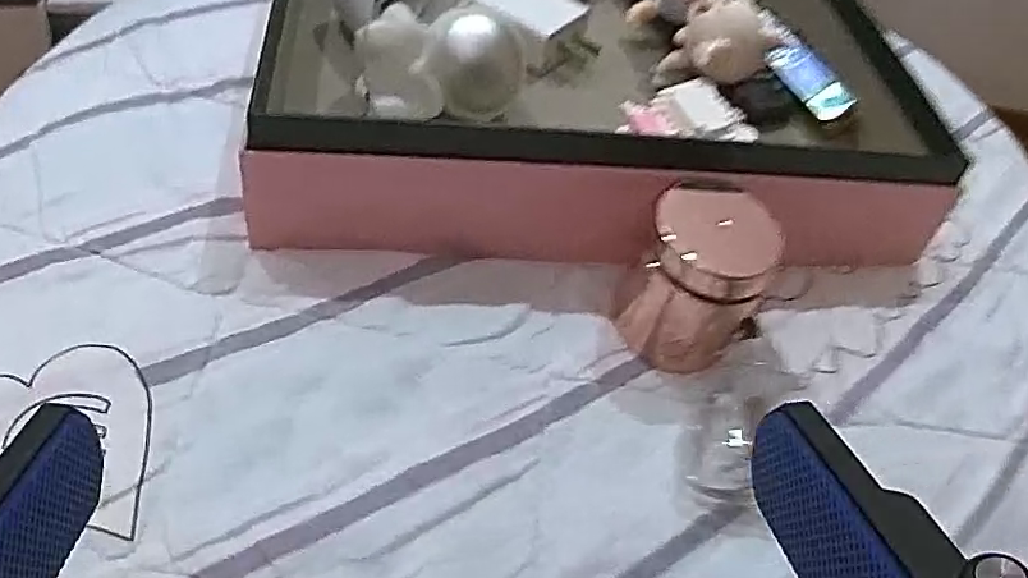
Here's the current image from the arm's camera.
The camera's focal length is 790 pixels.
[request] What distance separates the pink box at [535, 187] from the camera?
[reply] Its depth is about 10.2 inches.
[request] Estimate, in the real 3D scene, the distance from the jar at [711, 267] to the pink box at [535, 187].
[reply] Just about 2.6 inches.
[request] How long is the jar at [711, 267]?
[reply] Around 2.6 inches long.
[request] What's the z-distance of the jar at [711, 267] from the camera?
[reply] Depth: 9.0 inches.
